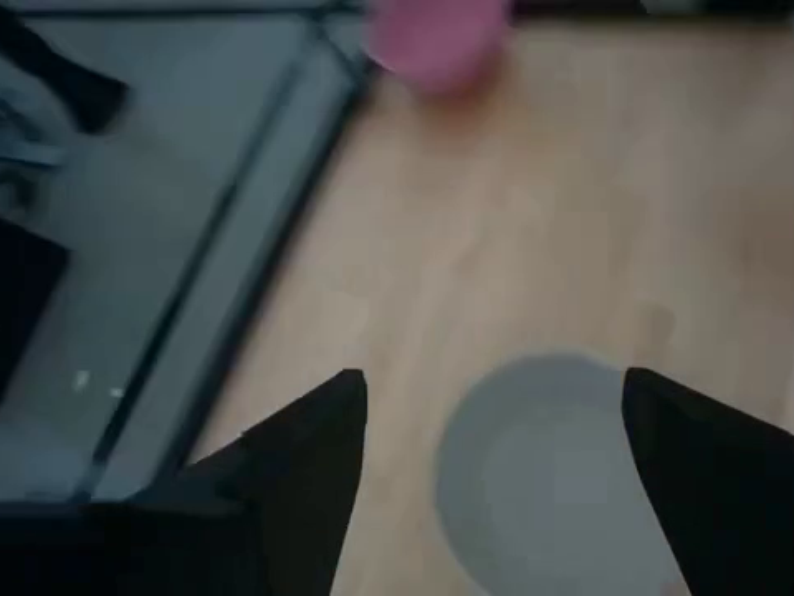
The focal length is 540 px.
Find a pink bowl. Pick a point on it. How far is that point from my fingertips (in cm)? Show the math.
Where the fingertips would meet: pixel (502, 396), depth ≈ 11.0 cm
Pink bowl: pixel (435, 42), depth ≈ 58.0 cm
Ahead = object depth - fingertip depth = 58.0 - 11.0 = 47.0 cm
Right of the fingertips ≈ -2.8 cm
Down from the fingertips ≈ -30.3 cm
Straight-line distance = sqrt(ahead^2 + right^2 + down^2) = sqrt(47.0^2 + (-2.8)^2 + (-30.3)^2) = 56.0 cm
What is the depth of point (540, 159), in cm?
52.3
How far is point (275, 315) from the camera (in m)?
0.558
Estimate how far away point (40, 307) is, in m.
1.805
